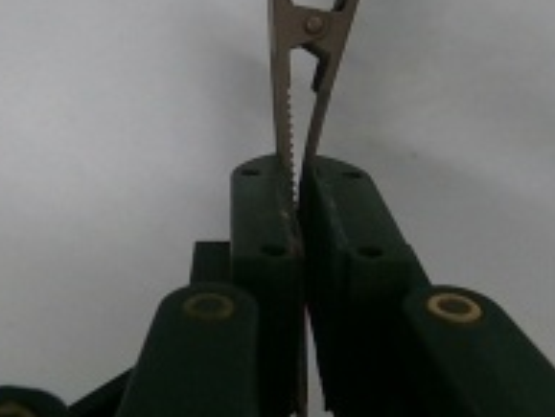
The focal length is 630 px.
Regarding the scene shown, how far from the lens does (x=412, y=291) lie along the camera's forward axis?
7.4cm

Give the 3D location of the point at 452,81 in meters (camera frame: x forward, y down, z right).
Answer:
(0.124, -0.025, 0.034)

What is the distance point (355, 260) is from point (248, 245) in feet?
0.04

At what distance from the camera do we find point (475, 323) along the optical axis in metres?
0.07

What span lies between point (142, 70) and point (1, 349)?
67 mm

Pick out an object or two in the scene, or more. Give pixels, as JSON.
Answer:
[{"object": "small metal alligator clip", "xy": [312, 44]}]

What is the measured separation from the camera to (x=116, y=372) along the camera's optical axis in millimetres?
132

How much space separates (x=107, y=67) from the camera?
0.12m

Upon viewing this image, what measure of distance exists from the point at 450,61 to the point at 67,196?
81 mm

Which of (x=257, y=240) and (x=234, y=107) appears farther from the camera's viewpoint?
(x=234, y=107)

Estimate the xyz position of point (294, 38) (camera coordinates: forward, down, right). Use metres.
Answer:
(0.094, -0.026, 0.002)

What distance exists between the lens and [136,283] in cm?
12.9

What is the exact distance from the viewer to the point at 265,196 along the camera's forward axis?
0.301 feet

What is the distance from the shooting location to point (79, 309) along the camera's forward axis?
0.13 m

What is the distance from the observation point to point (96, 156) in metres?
0.12

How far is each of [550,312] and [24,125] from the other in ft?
0.37

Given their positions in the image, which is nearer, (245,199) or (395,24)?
(245,199)
